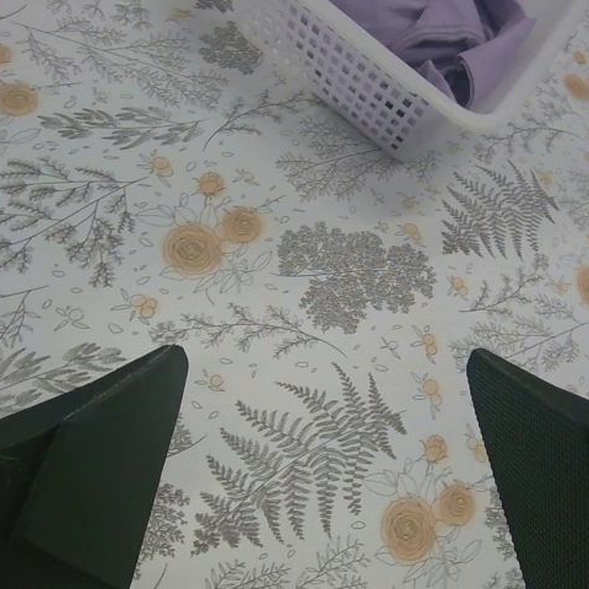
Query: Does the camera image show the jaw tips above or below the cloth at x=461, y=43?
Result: below
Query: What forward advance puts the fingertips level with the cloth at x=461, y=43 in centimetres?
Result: 32.9 centimetres
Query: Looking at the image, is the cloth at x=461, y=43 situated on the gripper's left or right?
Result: right
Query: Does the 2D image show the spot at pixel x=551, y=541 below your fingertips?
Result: yes
